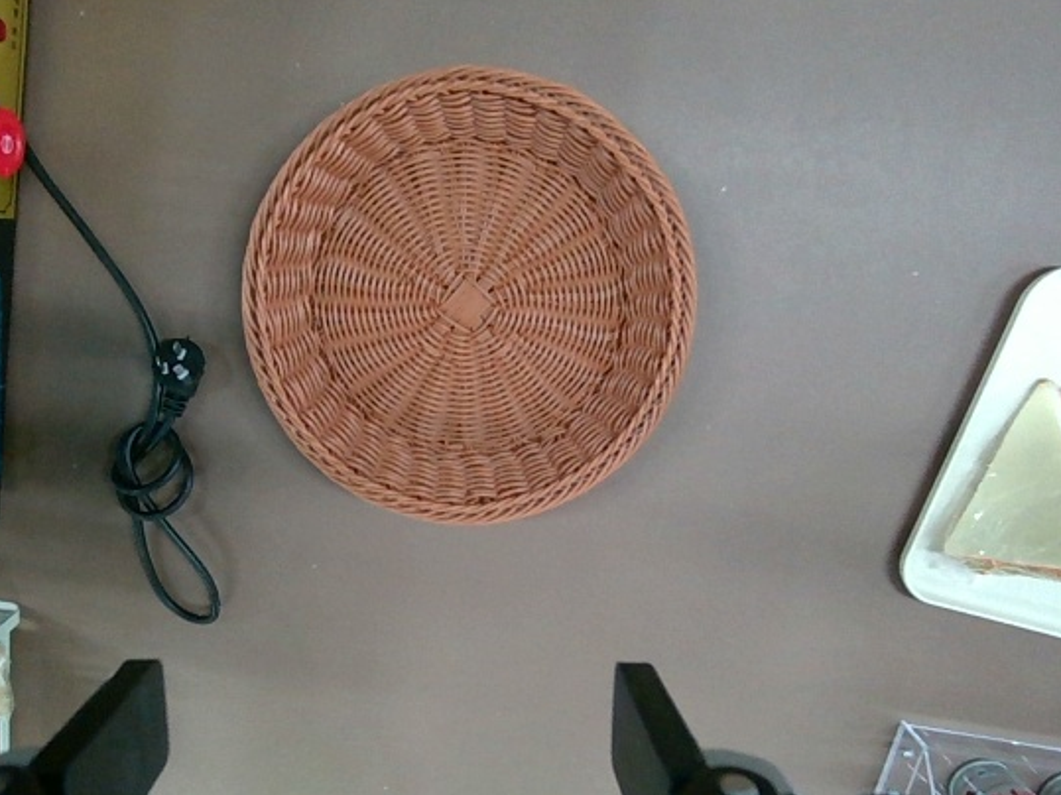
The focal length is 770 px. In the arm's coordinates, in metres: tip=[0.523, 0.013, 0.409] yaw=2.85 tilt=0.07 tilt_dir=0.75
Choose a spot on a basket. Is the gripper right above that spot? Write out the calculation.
Basket: pixel (471, 294)
Spot straight below the gripper: (450, 379)
Offset right in the picture ~ 0.015 m
Offset up in the picture ~ 0.061 m
Picture right, in the arm's axes = (cos(yaw), sin(yaw)) = (cos(2.85), sin(2.85)) = (-0.958, 0.287)
Picture up, in the arm's axes = (-sin(yaw), cos(yaw)) = (-0.287, -0.958)
Move = offset right * picture right + offset up * picture up = 0.015 * (-0.958, 0.287) + 0.061 * (-0.287, -0.958) = (-0.032, -0.054) m
Target = tip + move = (0.523, 0.013) + (-0.032, -0.054) = (0.491, -0.041) m
Length of the move = sqrt((-0.032)**2 + (-0.054)**2) = 0.063 m
Lined up (within 0.02 m)? 0.063 >= 0.02, so no
